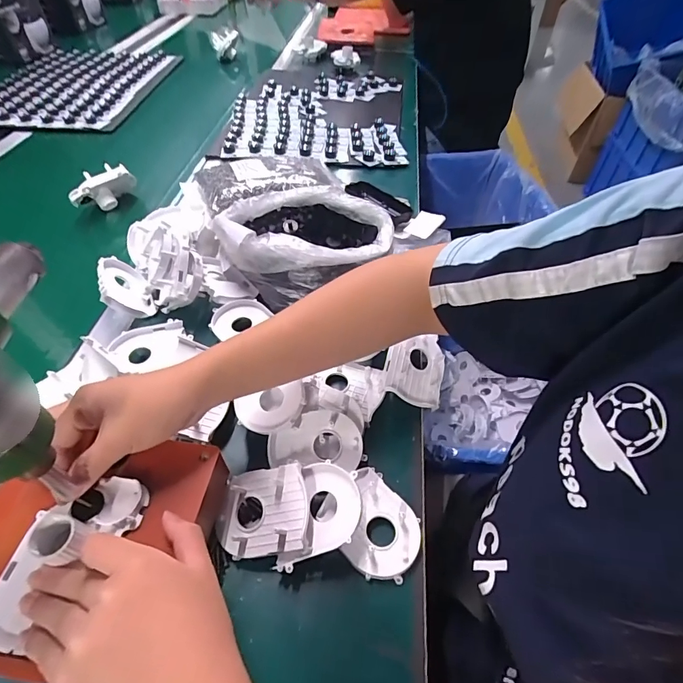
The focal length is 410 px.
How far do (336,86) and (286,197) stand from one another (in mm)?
561

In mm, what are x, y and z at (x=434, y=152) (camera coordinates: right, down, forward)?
(245, -499, 1082)

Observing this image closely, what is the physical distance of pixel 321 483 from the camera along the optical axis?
1.125 ft

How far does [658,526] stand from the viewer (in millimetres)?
192

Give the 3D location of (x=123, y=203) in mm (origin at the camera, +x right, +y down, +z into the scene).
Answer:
(-354, -224, 660)

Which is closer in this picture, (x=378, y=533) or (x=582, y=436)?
(x=582, y=436)

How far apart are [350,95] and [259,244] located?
653mm

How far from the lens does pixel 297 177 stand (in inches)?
24.57

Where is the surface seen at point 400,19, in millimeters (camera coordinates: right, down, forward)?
(160, -878, 1107)

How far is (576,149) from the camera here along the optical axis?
163.5 centimetres

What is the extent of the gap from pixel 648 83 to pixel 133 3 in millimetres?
1757

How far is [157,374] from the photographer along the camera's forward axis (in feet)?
0.948

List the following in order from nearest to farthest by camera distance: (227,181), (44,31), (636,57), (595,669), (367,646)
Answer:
(595,669) → (367,646) → (227,181) → (44,31) → (636,57)

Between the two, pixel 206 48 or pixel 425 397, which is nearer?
pixel 425 397

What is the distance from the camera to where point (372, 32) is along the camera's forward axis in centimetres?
113.6

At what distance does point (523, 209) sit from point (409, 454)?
31.25 inches

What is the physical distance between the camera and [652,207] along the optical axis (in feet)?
0.683

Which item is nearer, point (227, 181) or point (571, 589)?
point (571, 589)

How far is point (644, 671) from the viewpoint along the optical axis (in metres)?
0.175

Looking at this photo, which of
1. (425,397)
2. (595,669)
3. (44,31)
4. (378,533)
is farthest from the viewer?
(44,31)

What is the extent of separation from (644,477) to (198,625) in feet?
0.775

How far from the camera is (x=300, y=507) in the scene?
0.329 m

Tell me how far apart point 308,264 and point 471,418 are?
0.544 m
